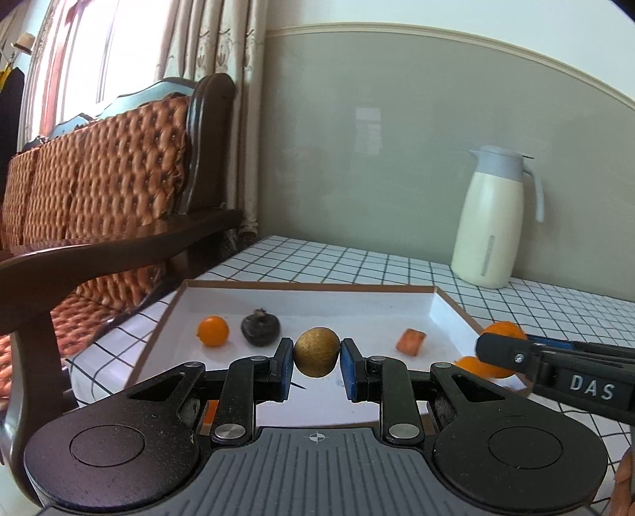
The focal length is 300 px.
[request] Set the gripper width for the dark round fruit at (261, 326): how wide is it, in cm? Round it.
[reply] About 4cm
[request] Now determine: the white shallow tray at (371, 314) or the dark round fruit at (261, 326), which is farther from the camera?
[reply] The white shallow tray
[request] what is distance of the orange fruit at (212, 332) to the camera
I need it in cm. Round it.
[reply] About 29cm
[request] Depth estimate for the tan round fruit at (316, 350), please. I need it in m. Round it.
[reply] About 0.13m
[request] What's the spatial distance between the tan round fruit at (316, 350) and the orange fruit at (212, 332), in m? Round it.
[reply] About 0.19m
